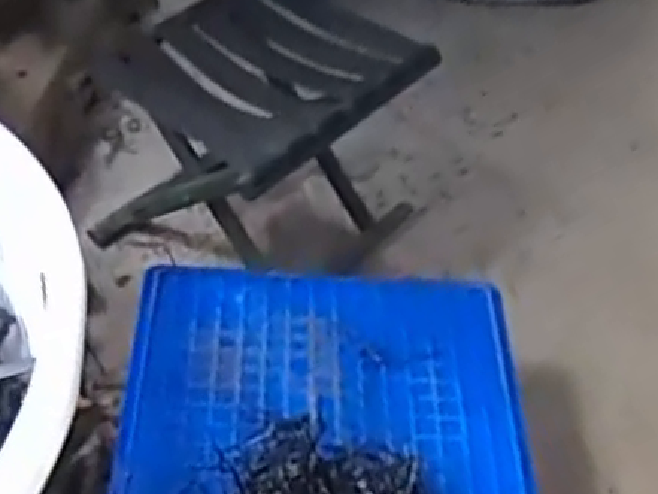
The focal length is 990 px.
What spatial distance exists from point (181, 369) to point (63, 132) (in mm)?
515

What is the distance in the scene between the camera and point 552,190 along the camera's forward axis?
1.293 meters

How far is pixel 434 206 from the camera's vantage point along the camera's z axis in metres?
1.270

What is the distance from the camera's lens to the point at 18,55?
1.266 m

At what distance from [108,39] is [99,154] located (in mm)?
255

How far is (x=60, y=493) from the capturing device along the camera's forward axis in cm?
90.6

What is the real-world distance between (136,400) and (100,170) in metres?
0.496

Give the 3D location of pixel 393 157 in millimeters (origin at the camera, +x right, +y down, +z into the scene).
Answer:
(85, -119, 1323)

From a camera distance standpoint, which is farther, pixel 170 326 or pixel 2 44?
pixel 2 44

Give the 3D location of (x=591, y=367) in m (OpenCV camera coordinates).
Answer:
(0.294, 0.136, 1.135)

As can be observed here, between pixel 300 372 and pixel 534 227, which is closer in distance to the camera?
pixel 300 372

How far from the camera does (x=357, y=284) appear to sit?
94.4 centimetres

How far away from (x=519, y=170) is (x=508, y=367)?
47.6 cm

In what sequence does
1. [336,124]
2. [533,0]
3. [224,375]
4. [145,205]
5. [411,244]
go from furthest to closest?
[533,0] > [411,244] > [145,205] > [336,124] > [224,375]

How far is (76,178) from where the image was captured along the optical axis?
124.0 cm

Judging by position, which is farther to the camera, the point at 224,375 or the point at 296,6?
the point at 296,6

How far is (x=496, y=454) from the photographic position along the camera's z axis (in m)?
0.825

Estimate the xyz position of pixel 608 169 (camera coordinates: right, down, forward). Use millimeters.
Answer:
(352, -98, 1276)

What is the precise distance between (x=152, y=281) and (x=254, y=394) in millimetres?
161

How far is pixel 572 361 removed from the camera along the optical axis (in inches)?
45.15

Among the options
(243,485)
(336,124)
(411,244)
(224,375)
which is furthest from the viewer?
(411,244)

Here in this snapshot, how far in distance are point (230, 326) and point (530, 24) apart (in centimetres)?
95.3

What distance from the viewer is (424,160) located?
4.343 feet
